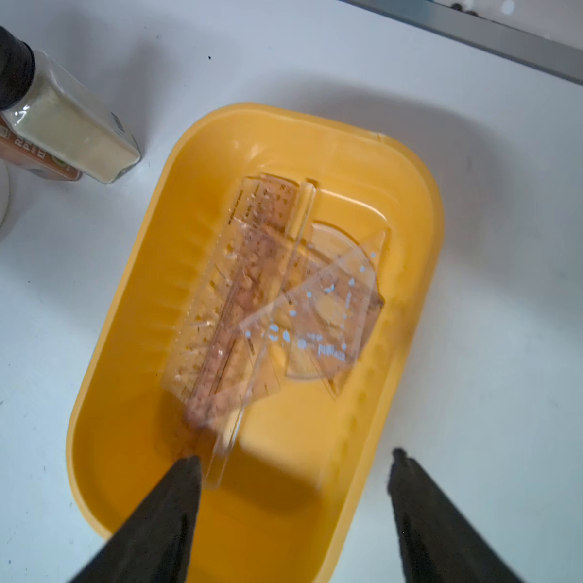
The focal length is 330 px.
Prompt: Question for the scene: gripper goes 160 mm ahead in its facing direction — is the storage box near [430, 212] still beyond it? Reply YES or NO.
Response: NO

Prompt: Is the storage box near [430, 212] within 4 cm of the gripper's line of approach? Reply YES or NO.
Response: NO

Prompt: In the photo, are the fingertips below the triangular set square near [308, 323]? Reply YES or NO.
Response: YES

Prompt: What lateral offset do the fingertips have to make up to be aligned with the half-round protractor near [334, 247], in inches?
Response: right by 1.1 in

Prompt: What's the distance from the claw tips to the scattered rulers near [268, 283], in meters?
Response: approx. 0.147 m

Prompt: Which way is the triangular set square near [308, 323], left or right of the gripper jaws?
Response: right

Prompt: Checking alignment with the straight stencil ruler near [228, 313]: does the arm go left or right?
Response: left

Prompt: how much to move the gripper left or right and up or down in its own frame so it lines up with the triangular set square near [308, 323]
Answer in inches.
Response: right by 0.4 in; down by 1.3 in

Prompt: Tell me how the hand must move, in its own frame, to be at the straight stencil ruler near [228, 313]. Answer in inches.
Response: left by 1.8 in; down by 1.2 in; forward by 5.5 in

